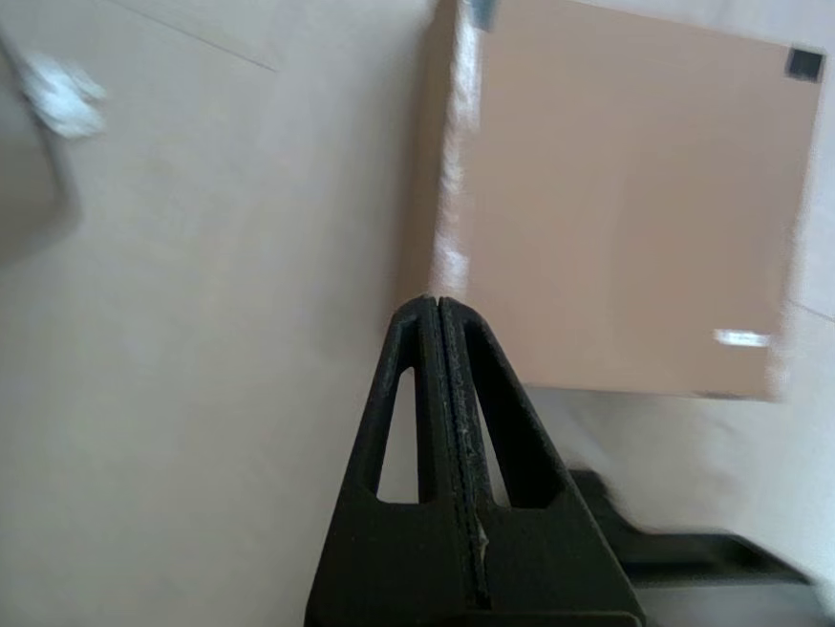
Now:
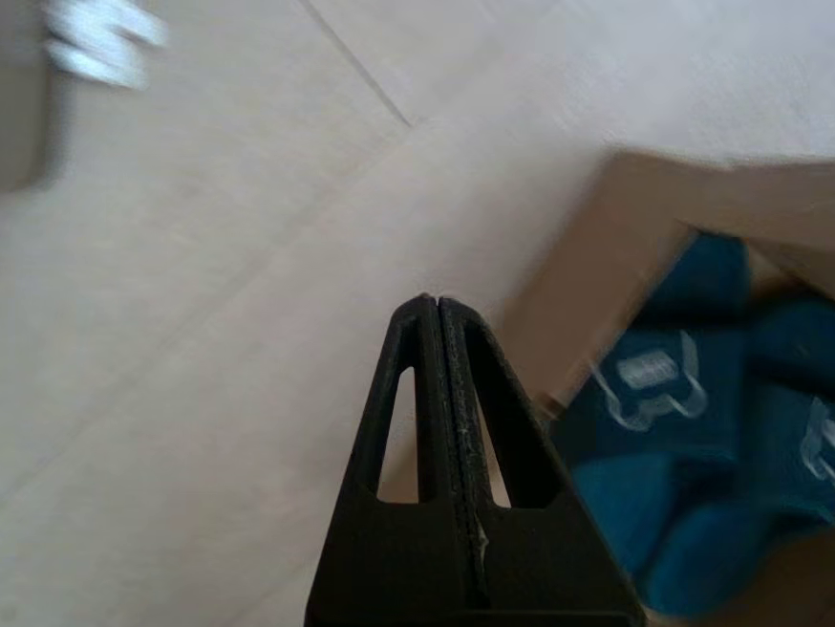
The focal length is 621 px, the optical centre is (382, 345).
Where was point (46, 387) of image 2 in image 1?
[125, 360]
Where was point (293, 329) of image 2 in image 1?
[272, 247]
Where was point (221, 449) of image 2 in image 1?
[260, 356]
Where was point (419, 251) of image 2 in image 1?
[330, 157]
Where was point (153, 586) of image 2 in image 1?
[257, 485]
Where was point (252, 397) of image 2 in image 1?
[265, 308]
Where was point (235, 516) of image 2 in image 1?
[292, 404]
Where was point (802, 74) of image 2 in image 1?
out of view
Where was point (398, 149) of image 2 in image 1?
[285, 96]
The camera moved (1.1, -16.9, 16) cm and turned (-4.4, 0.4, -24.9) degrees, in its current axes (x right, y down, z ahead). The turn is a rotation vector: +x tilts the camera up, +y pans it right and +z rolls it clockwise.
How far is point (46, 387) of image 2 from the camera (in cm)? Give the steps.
In image 1: (125, 360)
Lens distortion: small
With the camera's turn undone = (125, 360) rotated by (4.4, -0.4, 24.9) degrees = (146, 202)
Parallax in y = 202 - 387 = -185 px
Pixels from centre = 202 - 345 = -143 px
Depth = (focal length * move down - pixels from centre * move ahead) / parallax = (621 * (-16.9) - (-143) * 16) / (-185) = (-10494.9 - (-2288)) / (-185) = -8206.9 / (-185) = 44.4 cm
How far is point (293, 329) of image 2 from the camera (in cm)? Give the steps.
In image 1: (272, 247)
Lens distortion: small
With the camera's turn undone = (272, 247) rotated by (4.4, -0.4, 24.9) degrees = (328, 160)
Parallax in y = 160 - 329 = -169 px
Pixels from centre = 160 - 345 = -185 px
Depth = (focal length * move down - pixels from centre * move ahead) / parallax = (621 * (-16.9) - (-185) * 16) / (-169) = (-10494.9 - (-2960)) / (-169) = -7534.9 / (-169) = 44.6 cm
